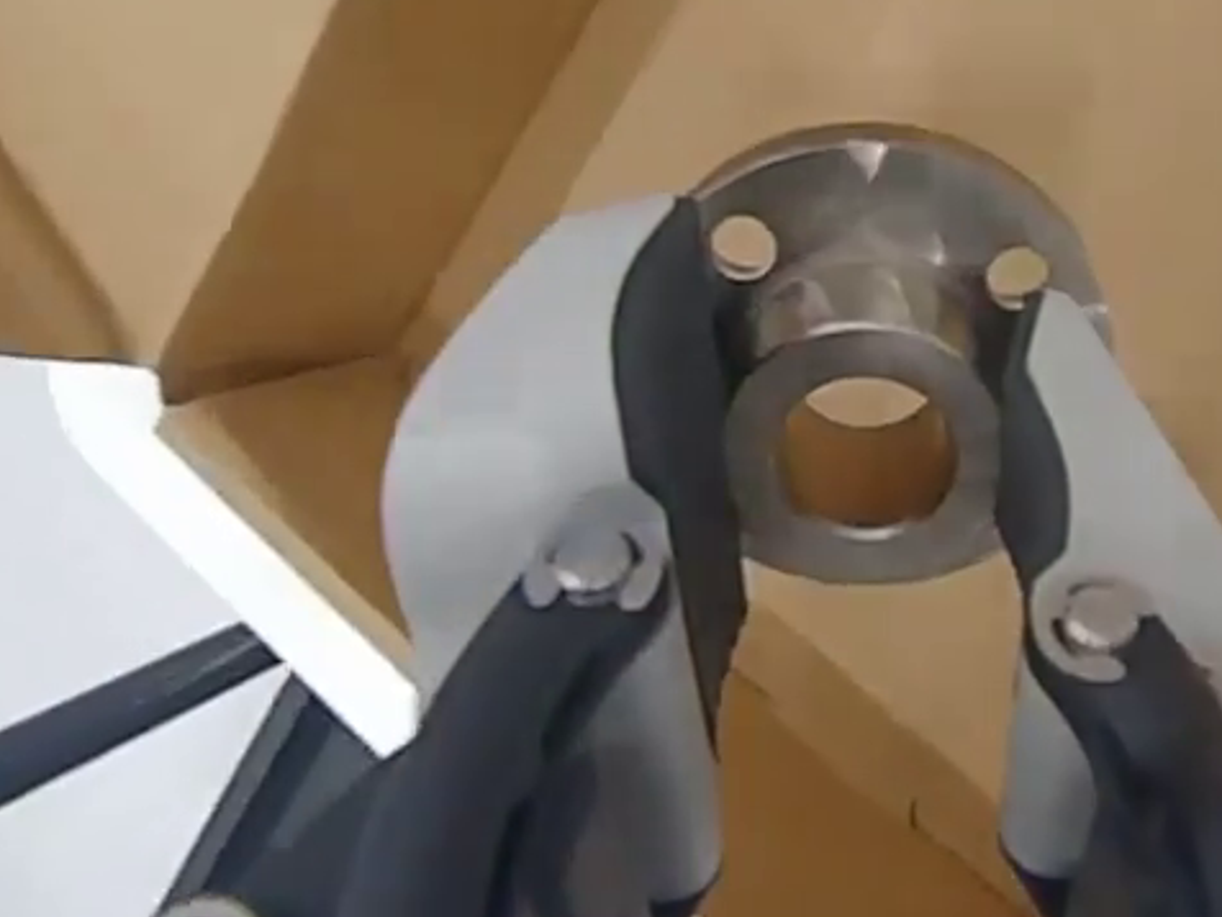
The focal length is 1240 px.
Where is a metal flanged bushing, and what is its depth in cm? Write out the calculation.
Position in the image: (879, 260)
Edge pixels: (886, 127), (937, 574)
Size in the image = √((937 − 886)² + (574 − 127)²) = 450 px
Actual size ≈ 5.0 cm
Depth = focal length × actual size ÷ size in the image = 1240 × 5.0 ÷ 450 = 13.8 cm
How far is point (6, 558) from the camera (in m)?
1.026
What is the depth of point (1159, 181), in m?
0.236
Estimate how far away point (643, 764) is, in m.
0.094
